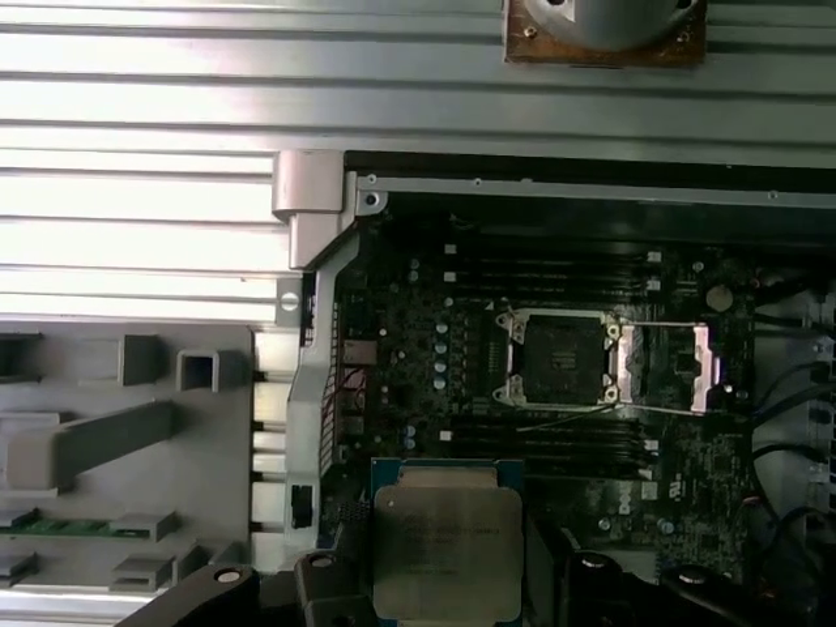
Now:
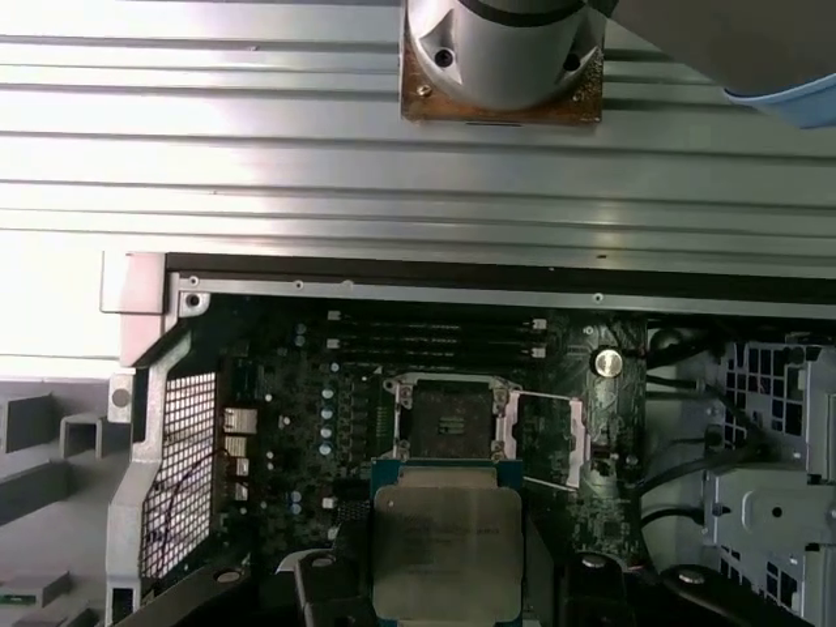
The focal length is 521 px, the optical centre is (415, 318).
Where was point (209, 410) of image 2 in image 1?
[336, 339]
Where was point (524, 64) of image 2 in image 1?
out of view
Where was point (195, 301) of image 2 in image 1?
[371, 200]
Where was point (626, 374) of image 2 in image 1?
[735, 310]
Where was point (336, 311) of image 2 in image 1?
[452, 245]
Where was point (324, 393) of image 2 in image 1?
[438, 328]
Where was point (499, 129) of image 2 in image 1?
[601, 73]
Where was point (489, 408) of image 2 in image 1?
[600, 343]
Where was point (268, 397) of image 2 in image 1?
[382, 332]
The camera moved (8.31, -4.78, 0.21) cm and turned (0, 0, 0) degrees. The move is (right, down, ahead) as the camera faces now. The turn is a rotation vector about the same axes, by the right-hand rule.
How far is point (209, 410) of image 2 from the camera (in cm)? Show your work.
Match in image 1: (336, 339)
Lens distortion: small
Corrected for the turn = (336, 339) rotated by (0, 0, 0) degrees = (336, 339)
Parallax in x = 336 − 209 = 127 px
Pixels from centre = 336 − 415 = -79 px
Depth = (focal length × move right − pixels from centre × move ahead) / parallax = (521 × 8.31 − (-79) × 0.21) / 127 = (4329.51 − (-16.59)) / 127 = 4346.1 / 127 = 34.2 cm
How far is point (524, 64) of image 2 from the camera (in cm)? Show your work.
Match in image 1: out of view, so can't triangulate
Depth by eye ≈ 34.5 cm
